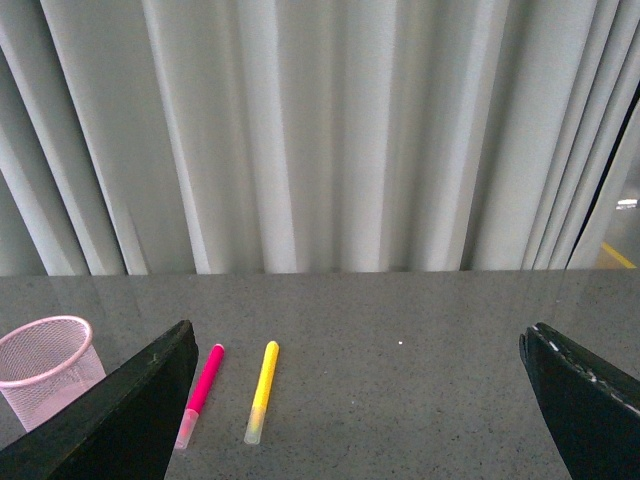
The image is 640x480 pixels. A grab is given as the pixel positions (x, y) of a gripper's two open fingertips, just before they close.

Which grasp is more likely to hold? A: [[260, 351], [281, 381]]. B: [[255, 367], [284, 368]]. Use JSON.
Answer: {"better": "B", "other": "slips"}

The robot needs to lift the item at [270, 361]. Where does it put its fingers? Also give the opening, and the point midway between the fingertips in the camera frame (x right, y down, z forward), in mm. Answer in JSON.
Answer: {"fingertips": [[250, 385], [281, 386]], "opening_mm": 36, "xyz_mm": [-62, 160, 450]}

